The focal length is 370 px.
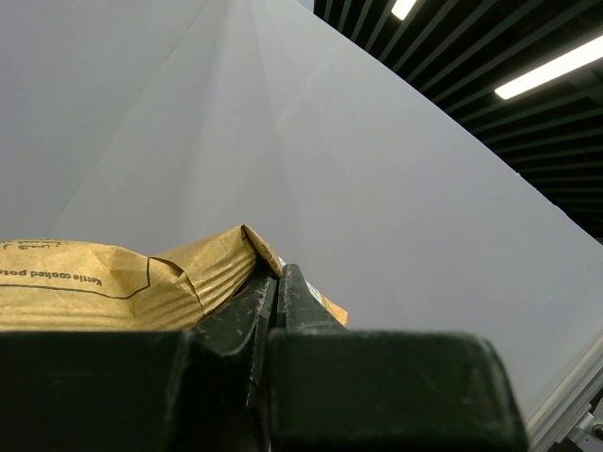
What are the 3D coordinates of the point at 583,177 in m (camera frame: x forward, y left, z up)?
(2.958, -2.340, 0.422)

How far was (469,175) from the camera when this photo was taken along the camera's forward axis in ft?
2.28

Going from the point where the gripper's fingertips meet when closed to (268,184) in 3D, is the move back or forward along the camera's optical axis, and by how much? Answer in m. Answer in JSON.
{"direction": "forward", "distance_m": 0.557}

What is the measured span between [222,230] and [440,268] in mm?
429

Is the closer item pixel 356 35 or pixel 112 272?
pixel 112 272

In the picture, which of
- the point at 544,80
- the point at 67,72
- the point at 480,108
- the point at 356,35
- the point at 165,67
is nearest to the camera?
the point at 67,72

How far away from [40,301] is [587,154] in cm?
350.7

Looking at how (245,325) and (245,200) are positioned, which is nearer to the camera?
(245,325)

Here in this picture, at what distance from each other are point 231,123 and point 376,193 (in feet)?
1.00

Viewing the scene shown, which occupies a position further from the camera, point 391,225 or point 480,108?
point 480,108

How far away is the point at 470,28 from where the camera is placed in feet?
7.83

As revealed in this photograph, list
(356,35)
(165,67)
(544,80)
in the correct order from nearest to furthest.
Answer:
(165,67) < (544,80) < (356,35)

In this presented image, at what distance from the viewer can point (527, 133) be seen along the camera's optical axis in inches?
115.20

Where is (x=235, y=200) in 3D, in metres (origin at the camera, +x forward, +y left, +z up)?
(0.712, 0.114, 0.057)

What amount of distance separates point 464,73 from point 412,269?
2682 mm

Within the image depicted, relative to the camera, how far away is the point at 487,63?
254.6 centimetres

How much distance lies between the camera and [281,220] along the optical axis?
71.4 cm

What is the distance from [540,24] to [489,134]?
4.273ft

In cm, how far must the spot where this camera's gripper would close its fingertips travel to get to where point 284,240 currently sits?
56.8

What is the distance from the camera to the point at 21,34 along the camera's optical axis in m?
0.48

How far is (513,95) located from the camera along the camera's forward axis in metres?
2.63

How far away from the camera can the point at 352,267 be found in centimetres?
71.9

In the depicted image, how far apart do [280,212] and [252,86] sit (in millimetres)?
241

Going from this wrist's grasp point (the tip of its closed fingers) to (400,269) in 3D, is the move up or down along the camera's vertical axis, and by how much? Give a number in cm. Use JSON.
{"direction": "down", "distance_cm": 6.1}

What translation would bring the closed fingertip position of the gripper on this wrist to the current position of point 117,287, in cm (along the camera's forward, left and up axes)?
(-1.0, 6.2, -0.5)

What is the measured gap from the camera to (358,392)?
30mm

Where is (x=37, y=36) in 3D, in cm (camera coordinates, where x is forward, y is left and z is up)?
(50.2, 35.3, 26.6)
